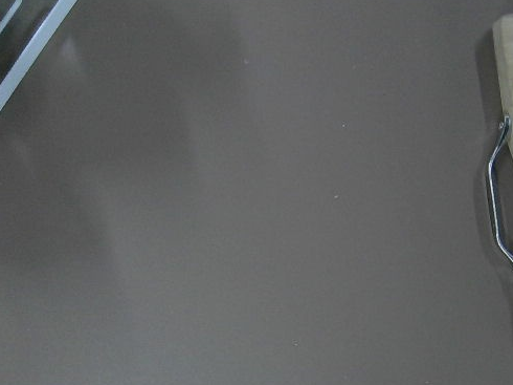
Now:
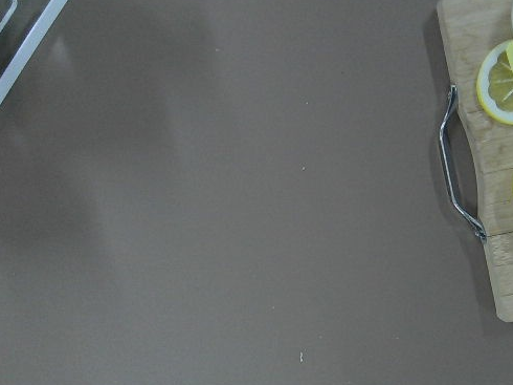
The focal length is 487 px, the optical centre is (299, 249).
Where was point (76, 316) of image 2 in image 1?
[82, 344]
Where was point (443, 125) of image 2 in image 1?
[492, 159]
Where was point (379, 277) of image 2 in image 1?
[411, 317]
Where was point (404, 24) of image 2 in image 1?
[455, 44]
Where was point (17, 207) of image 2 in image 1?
[18, 224]
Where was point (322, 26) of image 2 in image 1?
[365, 41]
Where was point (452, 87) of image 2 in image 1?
[506, 118]
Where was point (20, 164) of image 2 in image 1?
[22, 177]
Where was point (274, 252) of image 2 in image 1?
[300, 285]
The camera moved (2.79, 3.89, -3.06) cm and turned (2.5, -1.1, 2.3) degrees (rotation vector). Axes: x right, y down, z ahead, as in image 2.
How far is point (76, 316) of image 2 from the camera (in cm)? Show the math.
In image 1: (82, 344)
Lens distortion: small
With the camera's turn undone = (82, 344) rotated by (-2.5, 1.1, -2.3) degrees = (95, 374)
Parallax in y = 374 - 316 = 58 px
Pixels from centre = 374 - 249 = 125 px
Depth = (focal length * move down - pixels from centre * move ahead) / parallax = (487 * 3.89 - 125 * (-3.06)) / 58 = (1894.43 - (-382.5)) / 58 = 2276.93 / 58 = 39.3 cm
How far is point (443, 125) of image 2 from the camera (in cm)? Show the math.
In image 1: (492, 159)
Lens distortion: small
With the camera's turn undone = (492, 159) rotated by (-2.5, 1.1, -2.3) degrees = (498, 172)
Parallax in x = 498 - 443 = 55 px
Pixels from centre = 498 - 299 = 199 px
Depth = (focal length * move right - pixels from centre * move ahead) / parallax = (487 * 2.79 - 199 * (-3.06)) / 55 = (1358.73 - (-608.94)) / 55 = 1967.67 / 55 = 35.8 cm
